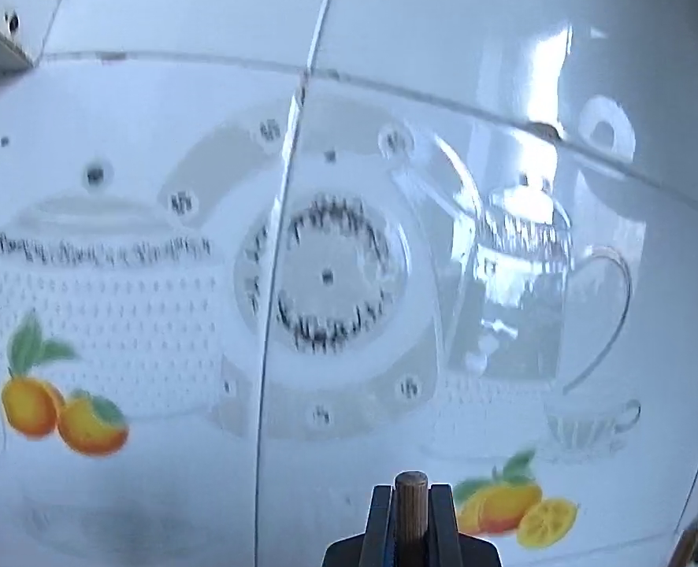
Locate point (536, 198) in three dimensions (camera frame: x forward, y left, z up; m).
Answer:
(0.229, -0.092, 0.045)

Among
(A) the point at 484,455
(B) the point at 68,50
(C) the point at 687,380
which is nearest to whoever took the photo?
(B) the point at 68,50

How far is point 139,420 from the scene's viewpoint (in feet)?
0.639

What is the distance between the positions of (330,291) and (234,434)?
0.250 ft

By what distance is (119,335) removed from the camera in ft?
0.622

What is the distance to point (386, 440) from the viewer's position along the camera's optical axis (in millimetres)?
223

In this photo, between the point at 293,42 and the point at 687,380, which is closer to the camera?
the point at 293,42

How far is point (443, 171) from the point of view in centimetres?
21.6

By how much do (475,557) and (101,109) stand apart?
8.20 inches

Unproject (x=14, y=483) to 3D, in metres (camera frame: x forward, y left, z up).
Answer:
(0.180, 0.168, -0.085)

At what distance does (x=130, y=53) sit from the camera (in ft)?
0.585

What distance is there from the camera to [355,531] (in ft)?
0.735

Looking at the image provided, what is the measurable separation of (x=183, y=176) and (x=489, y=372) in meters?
0.170

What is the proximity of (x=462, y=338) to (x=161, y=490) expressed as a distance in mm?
161

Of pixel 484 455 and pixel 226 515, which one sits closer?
pixel 226 515

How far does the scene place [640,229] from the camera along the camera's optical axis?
247 mm

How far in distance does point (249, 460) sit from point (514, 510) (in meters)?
0.156

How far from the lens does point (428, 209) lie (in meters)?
0.216

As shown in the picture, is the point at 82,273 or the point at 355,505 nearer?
the point at 82,273

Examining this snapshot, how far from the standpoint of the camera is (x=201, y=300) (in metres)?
0.197

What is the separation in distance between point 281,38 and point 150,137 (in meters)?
0.069

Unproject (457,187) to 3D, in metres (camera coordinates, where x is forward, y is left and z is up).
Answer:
(0.218, -0.049, 0.045)

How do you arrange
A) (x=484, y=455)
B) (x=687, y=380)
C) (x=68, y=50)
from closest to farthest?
(x=68, y=50) < (x=484, y=455) < (x=687, y=380)
